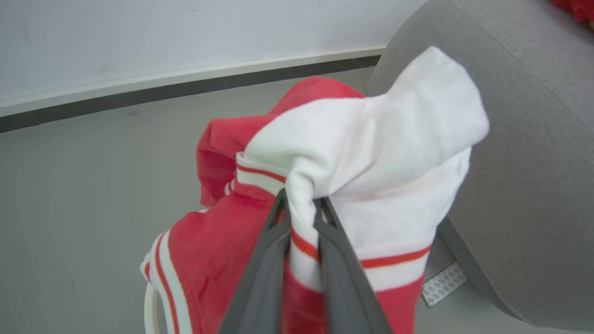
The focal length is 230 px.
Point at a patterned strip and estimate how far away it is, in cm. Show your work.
Location: (443, 283)
Opposite edges: (436, 275), (449, 294)
Apparent size = √((449 − 436)² + (294 − 275)²) = 23 px
True size ≈ 4.4 cm
Distance from the camera = focal length × true size / apparent size = 230 × 4.4 / 23 = 44.0 cm
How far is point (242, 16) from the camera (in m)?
0.480
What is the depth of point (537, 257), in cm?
29.0
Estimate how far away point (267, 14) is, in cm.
49.8
